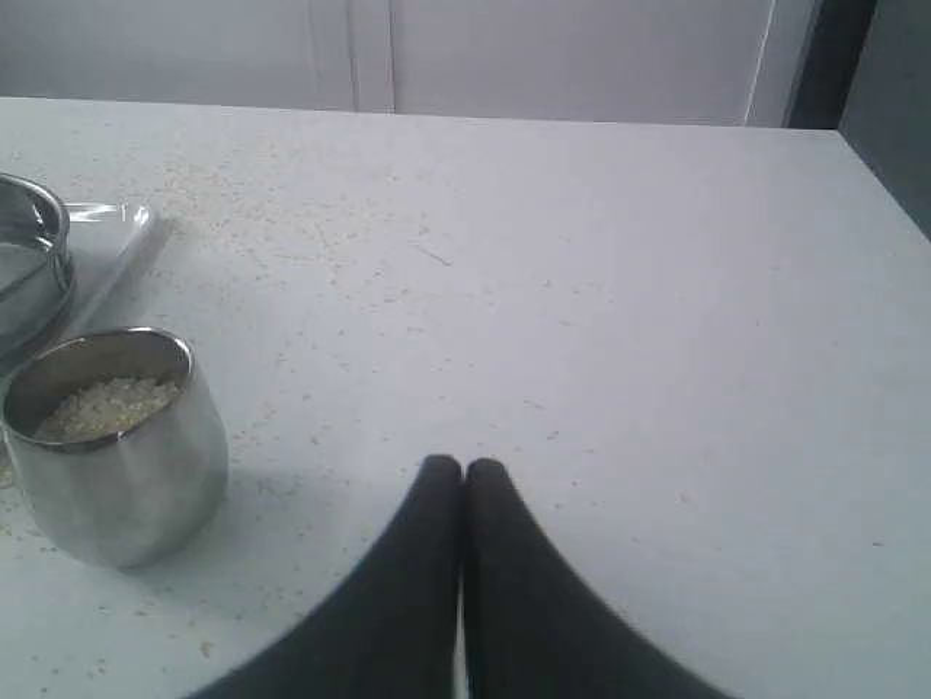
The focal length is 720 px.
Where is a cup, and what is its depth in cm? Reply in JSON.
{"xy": [121, 447], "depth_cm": 26.4}
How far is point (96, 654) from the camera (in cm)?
27.4
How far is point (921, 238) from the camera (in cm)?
53.5
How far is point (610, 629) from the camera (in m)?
0.069
